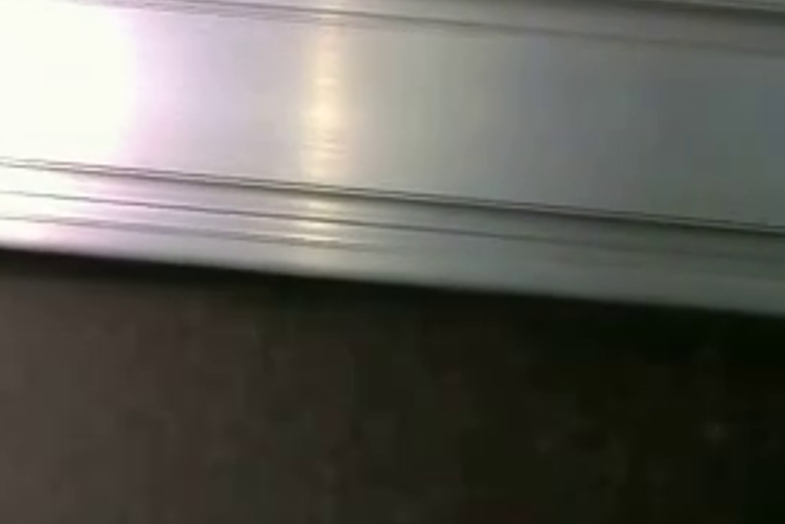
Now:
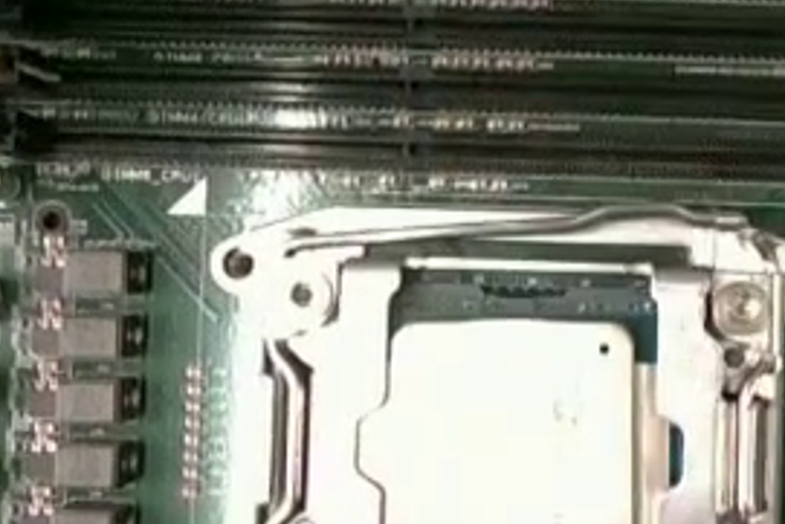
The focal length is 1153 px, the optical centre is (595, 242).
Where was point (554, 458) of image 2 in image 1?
out of view
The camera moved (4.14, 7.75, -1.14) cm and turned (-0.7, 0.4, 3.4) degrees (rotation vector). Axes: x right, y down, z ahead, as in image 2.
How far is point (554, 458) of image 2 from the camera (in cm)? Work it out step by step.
Match in image 1: out of view, so can't triangulate
Depth ≈ 17.9 cm
